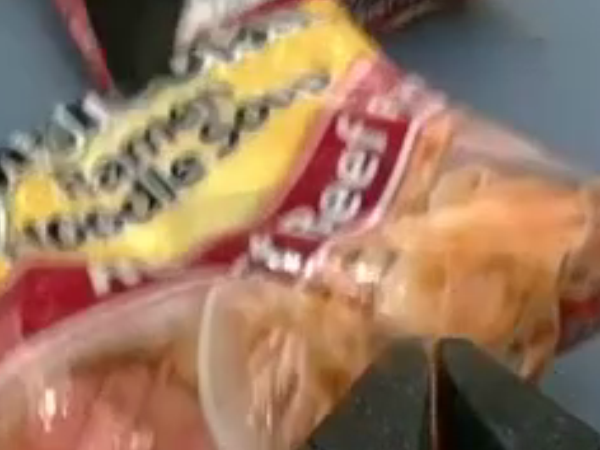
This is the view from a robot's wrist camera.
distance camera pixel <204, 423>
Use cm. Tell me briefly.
Approximately 10.4 centimeters.
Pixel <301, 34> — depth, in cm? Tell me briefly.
Looks like 16.2 centimeters.
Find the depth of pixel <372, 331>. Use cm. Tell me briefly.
Approximately 11.2 centimeters.
